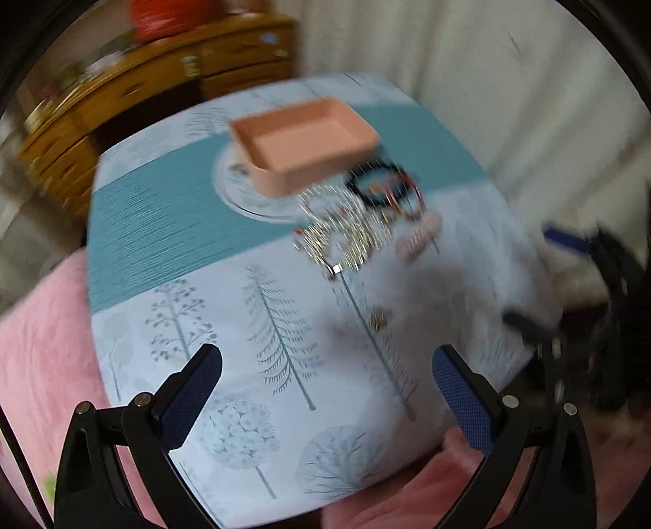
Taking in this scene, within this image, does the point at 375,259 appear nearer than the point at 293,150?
Yes

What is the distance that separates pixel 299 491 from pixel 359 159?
0.398 metres

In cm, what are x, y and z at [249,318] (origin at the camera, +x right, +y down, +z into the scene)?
(-7.5, 4.3, 24.4)

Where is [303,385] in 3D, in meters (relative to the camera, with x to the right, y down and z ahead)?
(-0.020, 0.106, 0.226)

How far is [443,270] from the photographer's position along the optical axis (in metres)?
0.283

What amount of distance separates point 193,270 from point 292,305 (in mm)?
121

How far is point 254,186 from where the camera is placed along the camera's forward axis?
291 mm

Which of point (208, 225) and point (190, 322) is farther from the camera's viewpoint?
point (208, 225)

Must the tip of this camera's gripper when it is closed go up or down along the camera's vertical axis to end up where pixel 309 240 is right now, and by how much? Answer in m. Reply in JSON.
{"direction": "up", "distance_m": 0.074}

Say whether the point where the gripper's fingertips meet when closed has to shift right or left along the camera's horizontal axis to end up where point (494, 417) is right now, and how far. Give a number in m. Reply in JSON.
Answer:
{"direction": "right", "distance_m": 0.055}

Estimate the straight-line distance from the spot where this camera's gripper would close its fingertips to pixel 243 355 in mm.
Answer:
135

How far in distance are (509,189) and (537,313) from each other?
8.83 inches

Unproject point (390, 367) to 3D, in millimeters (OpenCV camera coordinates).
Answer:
(69, 94, 239)

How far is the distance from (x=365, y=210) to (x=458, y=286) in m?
0.149

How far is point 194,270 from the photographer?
255 mm

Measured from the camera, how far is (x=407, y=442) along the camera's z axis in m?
0.212

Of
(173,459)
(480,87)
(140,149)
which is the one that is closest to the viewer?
(173,459)

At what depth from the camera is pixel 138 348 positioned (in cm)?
21.7

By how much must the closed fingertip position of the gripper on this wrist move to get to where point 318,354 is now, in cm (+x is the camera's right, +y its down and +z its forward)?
(-0.5, 4.2, 10.7)

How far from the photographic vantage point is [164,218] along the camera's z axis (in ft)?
0.900

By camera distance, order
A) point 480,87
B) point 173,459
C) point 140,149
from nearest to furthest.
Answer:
point 173,459 < point 480,87 < point 140,149

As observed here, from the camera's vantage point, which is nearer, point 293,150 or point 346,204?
point 346,204

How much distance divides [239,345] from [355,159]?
10.32 inches

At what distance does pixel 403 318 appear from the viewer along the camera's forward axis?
0.847 feet

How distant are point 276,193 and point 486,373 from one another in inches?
13.36

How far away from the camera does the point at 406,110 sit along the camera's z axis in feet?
1.322

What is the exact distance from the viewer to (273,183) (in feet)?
0.882
